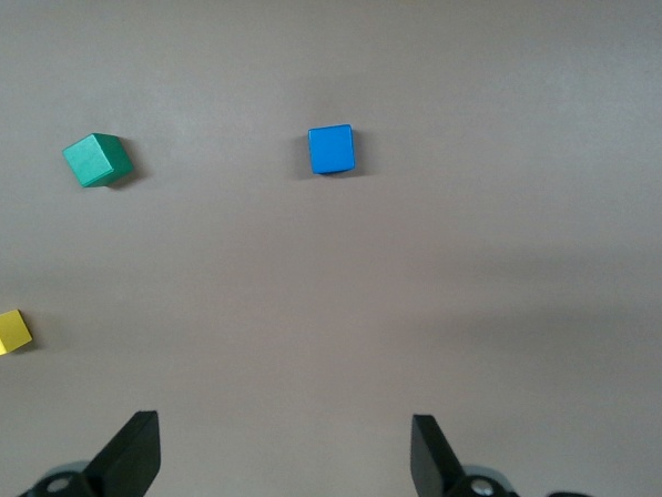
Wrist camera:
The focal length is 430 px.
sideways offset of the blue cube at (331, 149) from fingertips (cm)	right: 2.8
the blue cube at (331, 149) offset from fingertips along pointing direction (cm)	34.3
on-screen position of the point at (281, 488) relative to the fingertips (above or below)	below
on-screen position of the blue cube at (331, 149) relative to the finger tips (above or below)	above
